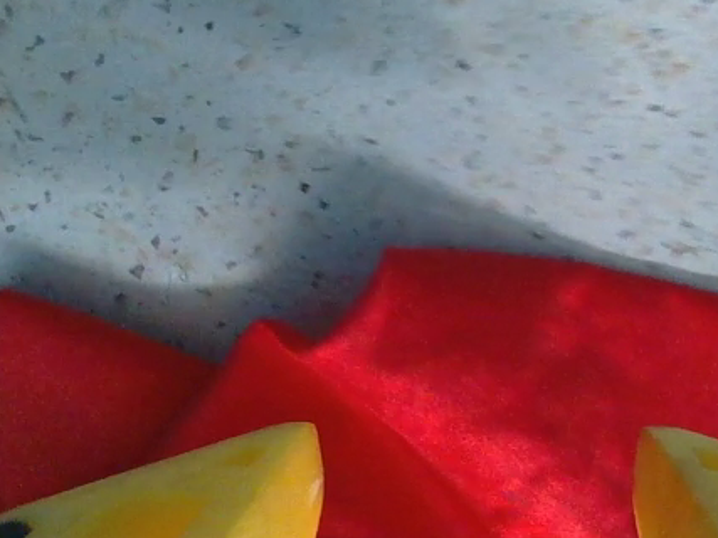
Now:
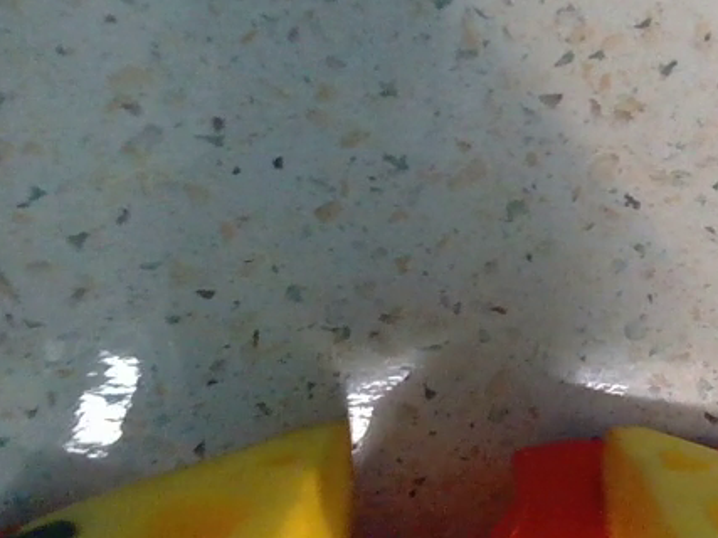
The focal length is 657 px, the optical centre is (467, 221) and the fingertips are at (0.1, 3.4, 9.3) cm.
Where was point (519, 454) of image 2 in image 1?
[387, 253]
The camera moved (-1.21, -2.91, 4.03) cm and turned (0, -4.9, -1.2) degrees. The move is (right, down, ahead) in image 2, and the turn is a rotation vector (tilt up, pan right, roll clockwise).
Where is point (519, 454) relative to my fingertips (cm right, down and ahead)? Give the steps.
Same point in image 1: (387, 253)
Lens distortion: small
Without the rotation = (387, 253) rotated by (0, 4.9, 1.2) degrees = (443, 252)
Parallax in y = 252 - 454 = -202 px
Pixels from centre = 252 - 221 = 31 px
Depth = (focal length * move down - pixels from centre * move ahead) / parallax = (657 * (-2.91) - 31 * 4.03) / (-202) = (-1911.87 - 124.93) / (-202) = -2036.8 / (-202) = 10.1 cm
Right of the camera = (x - centre x) * depth / focal length = (519 - 467) * 10.1 / 657 = 0.8 cm
Down from the camera = (y - centre y) * depth / focal length = (454 - 221) * 10.1 / 657 = 3.6 cm
Offset = (right, down, depth) - fingertips = (0.8, 3.6, 10.1) - (0.1, 3.4, 9.3) = (0.7, 0.2, 0.8) cm
Would the fingertips close on that exact spot? maybe
